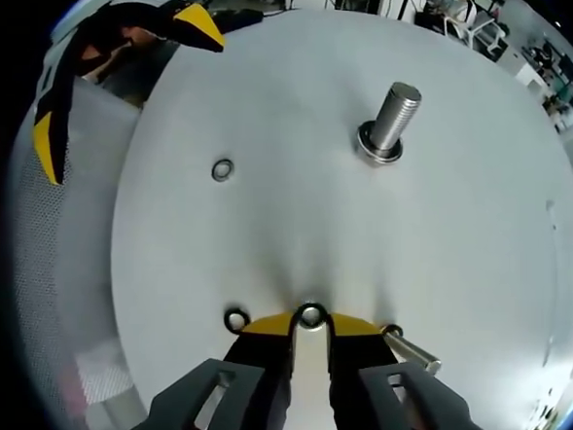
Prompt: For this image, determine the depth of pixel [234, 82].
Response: 18 cm

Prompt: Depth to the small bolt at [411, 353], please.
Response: 7 cm

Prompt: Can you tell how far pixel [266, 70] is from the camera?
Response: 19 cm

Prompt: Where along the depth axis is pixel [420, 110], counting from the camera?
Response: 16 cm

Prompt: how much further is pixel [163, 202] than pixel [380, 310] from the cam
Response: 4 cm

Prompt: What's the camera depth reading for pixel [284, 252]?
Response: 13 cm

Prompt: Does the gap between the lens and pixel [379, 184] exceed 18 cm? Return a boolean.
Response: false

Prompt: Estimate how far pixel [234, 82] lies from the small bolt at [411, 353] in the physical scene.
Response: 27 cm

